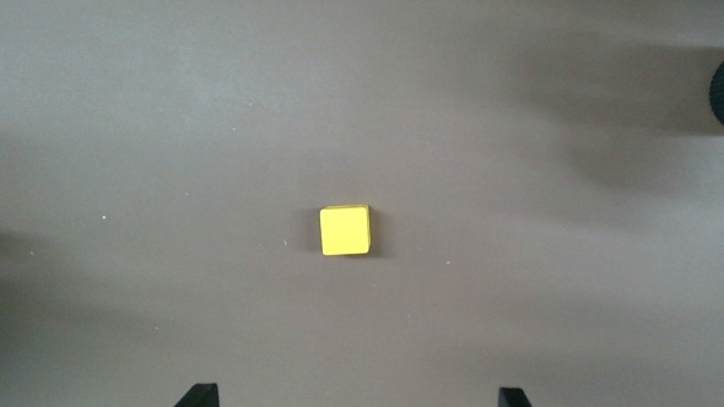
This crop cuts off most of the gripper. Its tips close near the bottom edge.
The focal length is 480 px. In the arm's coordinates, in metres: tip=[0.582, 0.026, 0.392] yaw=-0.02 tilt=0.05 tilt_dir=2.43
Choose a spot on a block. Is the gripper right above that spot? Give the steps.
Block: at (345, 231)
Where the gripper would land: (395, 249)
Error right in the picture ≈ -0.052 m
Error up in the picture ≈ 0.027 m
Picture right, in the arm's axes = (cos(yaw), sin(yaw)) = (cos(-0.02), sin(-0.02)) = (1.000, -0.020)
Picture up, in the arm's axes = (-sin(yaw), cos(yaw)) = (0.020, 1.000)
Move = error right × picture right + error up × picture up = -0.052 × (1.000, -0.020) + 0.027 × (0.020, 1.000) = (-0.051, 0.028) m
Goal = tip + move = (0.582, 0.026) + (-0.051, 0.028) = (0.531, 0.054) m
Length of the move = √((-0.051)² + 0.028²) = 0.058 m
Lined up (within 0.02 m)? 0.058 ≥ 0.02, so no
